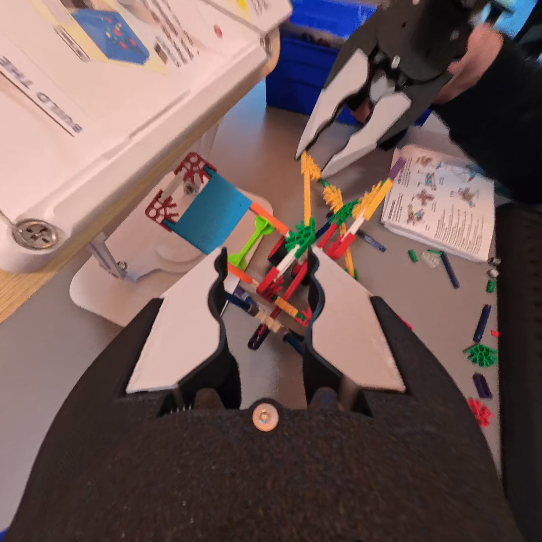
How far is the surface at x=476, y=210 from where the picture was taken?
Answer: 33.2 centimetres
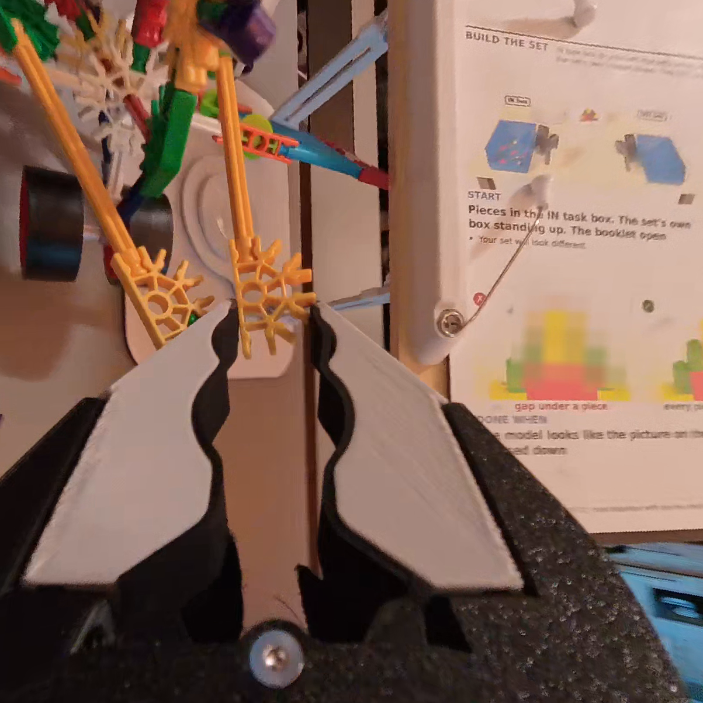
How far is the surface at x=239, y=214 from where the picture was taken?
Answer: 14.0 centimetres
